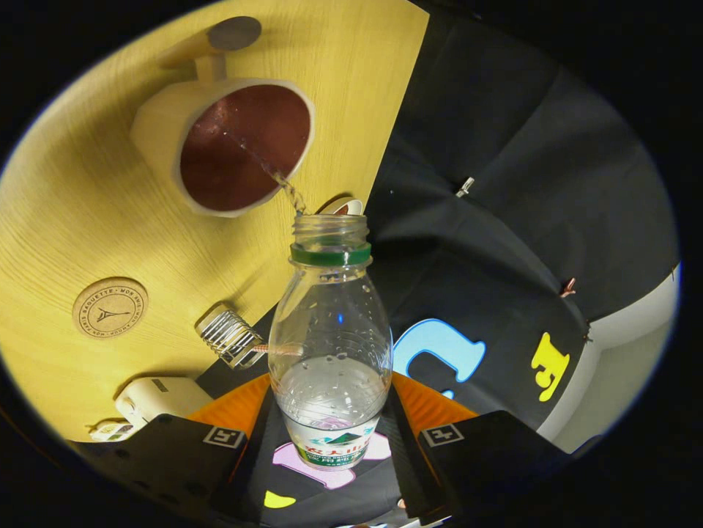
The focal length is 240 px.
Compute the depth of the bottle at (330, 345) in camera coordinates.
3.6 in

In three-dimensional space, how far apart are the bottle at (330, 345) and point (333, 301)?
0.8 in

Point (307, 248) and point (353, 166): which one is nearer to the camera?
point (307, 248)

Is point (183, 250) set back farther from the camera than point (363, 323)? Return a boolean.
true

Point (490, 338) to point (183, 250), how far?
32.0 in

